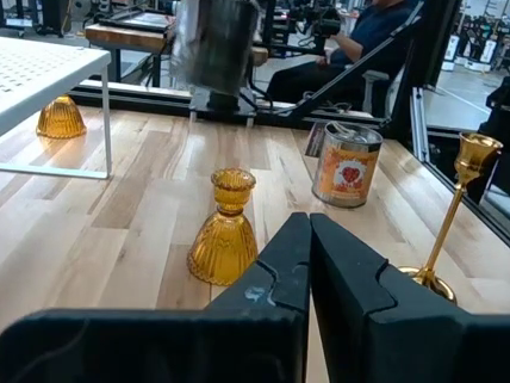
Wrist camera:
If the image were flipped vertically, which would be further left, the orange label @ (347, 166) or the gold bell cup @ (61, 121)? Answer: The gold bell cup
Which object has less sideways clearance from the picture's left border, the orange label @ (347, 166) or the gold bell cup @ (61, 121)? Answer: The gold bell cup
